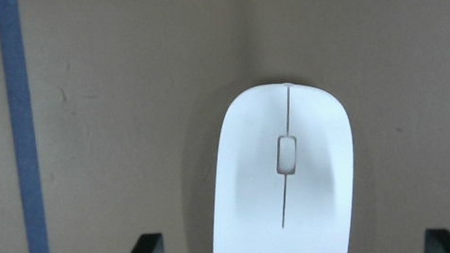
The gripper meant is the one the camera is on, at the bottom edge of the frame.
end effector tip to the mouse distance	0.026 m.
